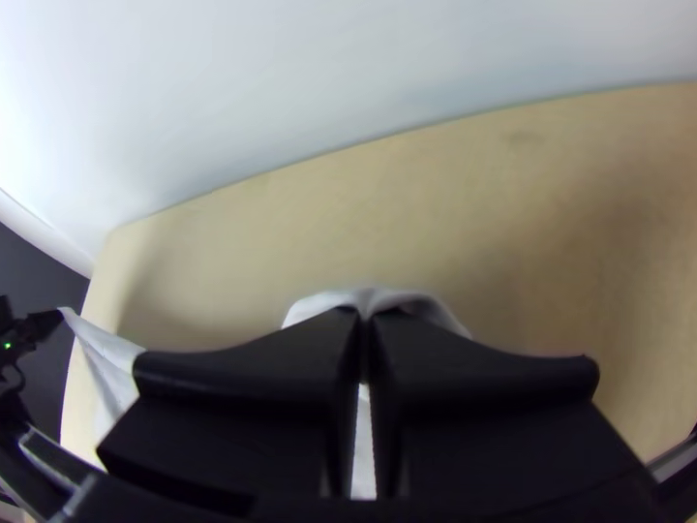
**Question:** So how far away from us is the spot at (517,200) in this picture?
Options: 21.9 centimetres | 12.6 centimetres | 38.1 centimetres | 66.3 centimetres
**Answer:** 21.9 centimetres

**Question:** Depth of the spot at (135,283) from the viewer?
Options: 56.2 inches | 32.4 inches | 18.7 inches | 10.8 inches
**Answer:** 18.7 inches

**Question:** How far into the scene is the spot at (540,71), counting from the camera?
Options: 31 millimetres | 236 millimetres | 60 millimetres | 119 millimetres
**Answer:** 236 millimetres

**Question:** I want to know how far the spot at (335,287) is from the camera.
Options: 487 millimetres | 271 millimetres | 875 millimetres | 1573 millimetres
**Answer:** 271 millimetres

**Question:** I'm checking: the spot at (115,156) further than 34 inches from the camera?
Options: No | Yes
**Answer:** No

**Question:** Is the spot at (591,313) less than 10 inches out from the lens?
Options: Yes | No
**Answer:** Yes

